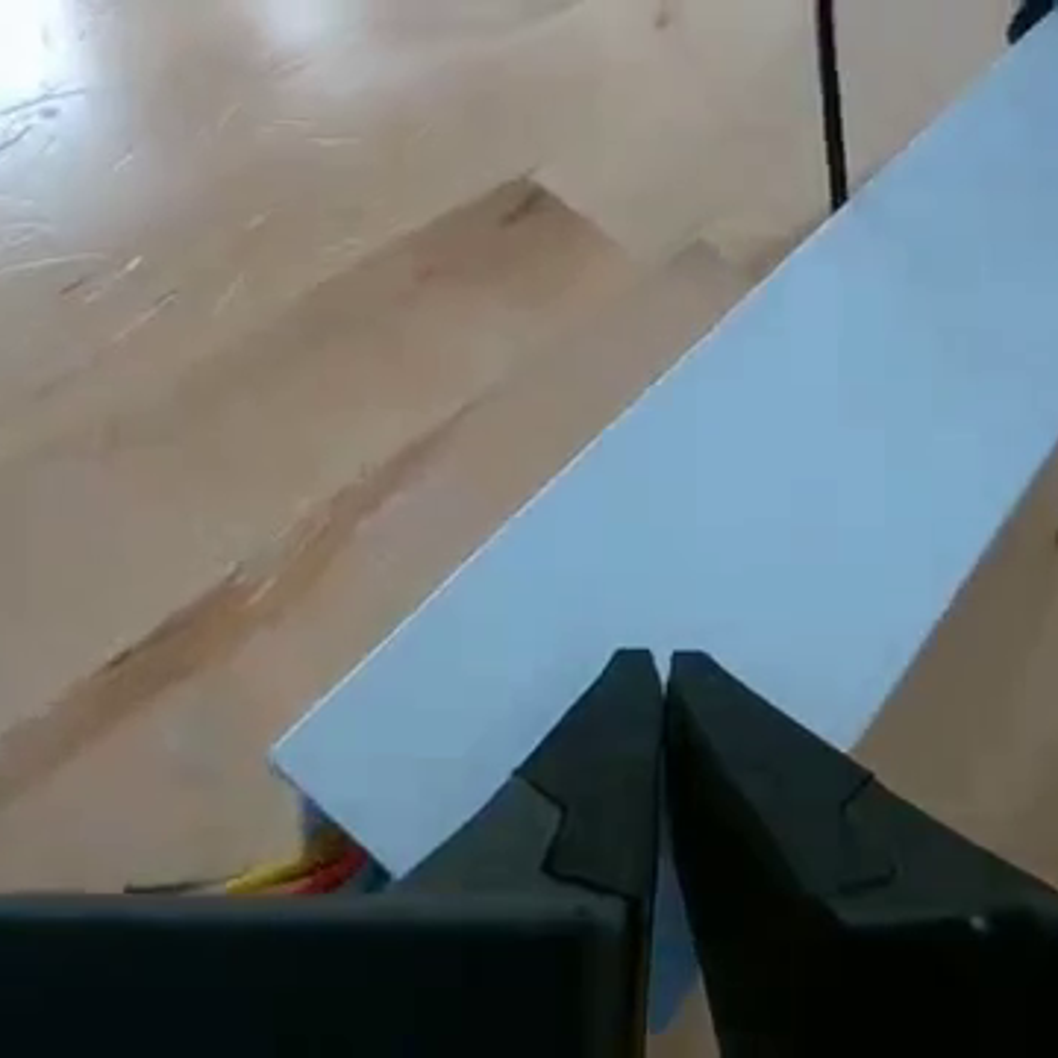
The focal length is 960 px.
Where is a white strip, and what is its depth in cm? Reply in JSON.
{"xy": [762, 530], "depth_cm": 12.0}
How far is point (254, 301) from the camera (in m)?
0.197
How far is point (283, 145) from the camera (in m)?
0.224
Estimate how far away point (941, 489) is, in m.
0.127
